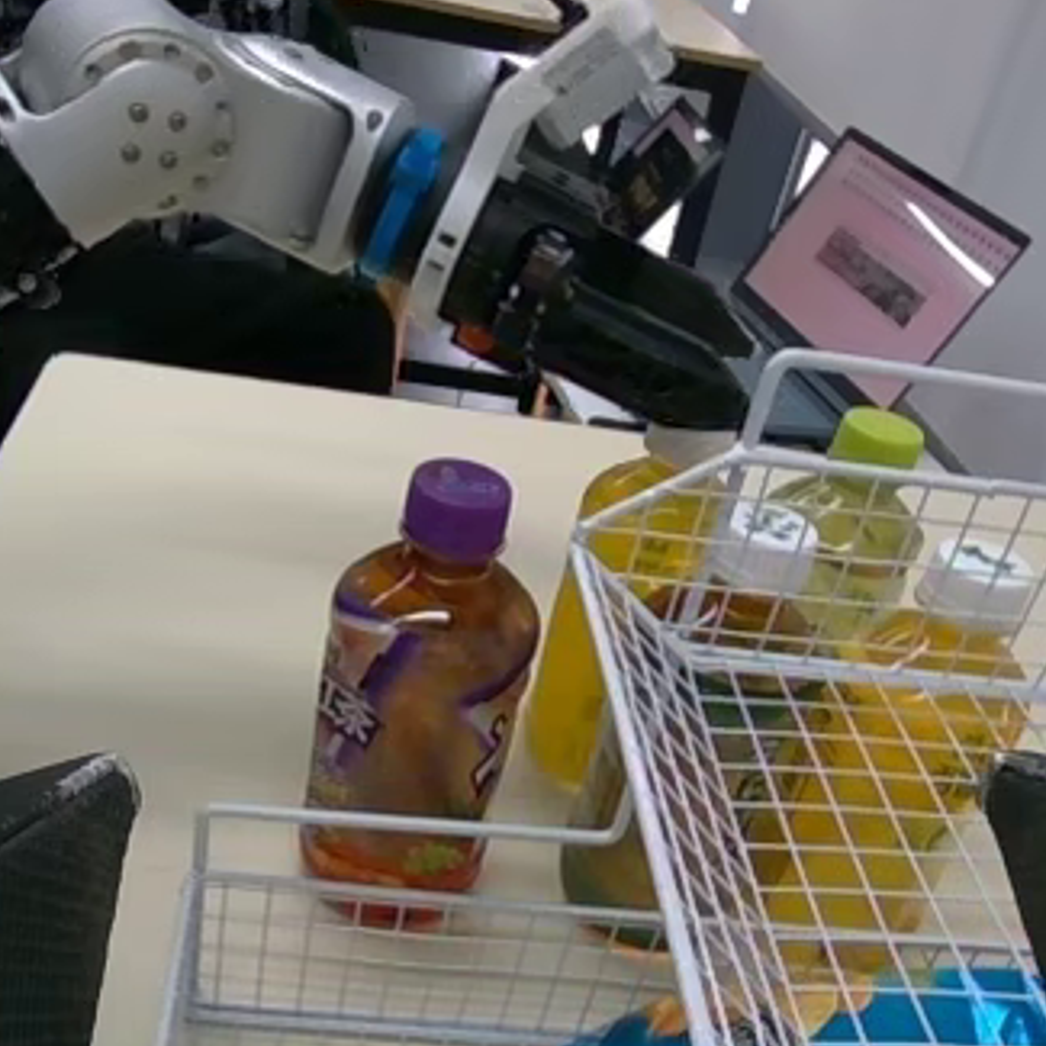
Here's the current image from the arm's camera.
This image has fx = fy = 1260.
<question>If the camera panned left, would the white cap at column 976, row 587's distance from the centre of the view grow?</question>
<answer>yes</answer>
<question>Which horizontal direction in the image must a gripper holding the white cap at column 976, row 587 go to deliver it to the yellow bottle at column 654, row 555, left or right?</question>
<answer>left</answer>
